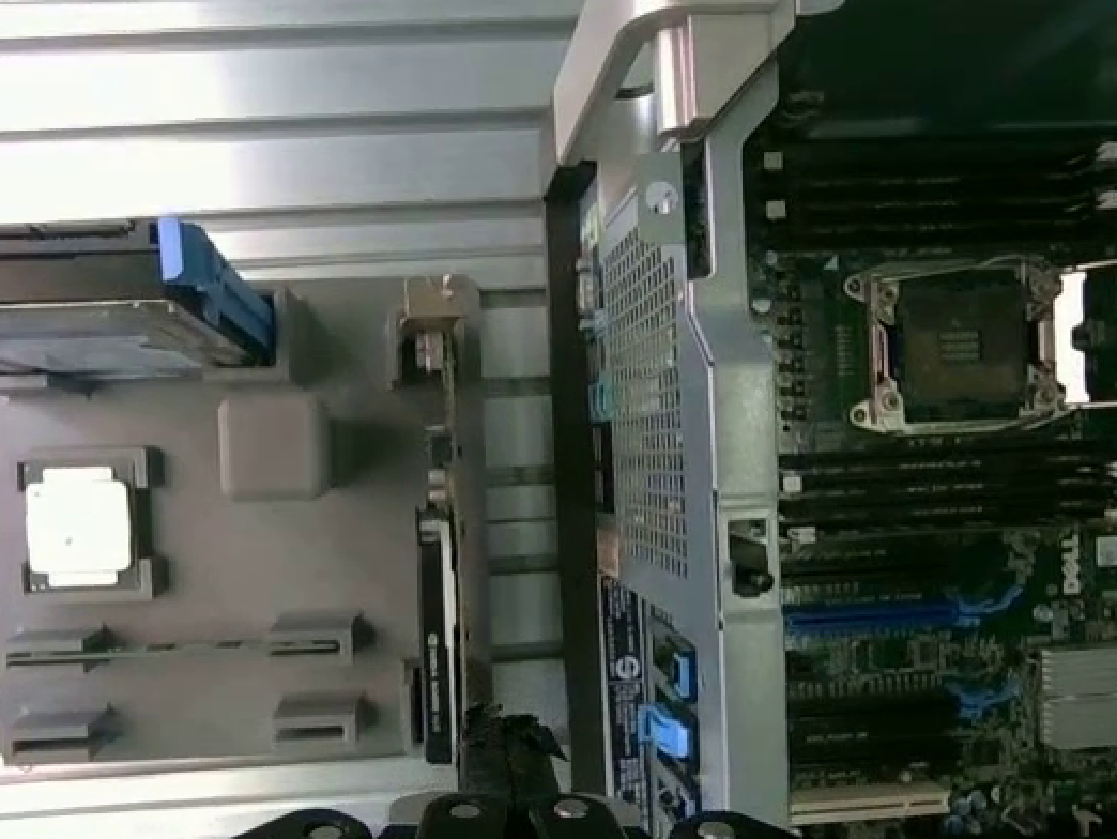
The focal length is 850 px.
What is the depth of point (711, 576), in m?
0.22
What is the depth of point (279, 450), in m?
0.23
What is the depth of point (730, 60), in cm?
21.0
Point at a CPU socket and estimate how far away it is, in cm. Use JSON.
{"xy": [961, 330], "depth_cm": 36.3}
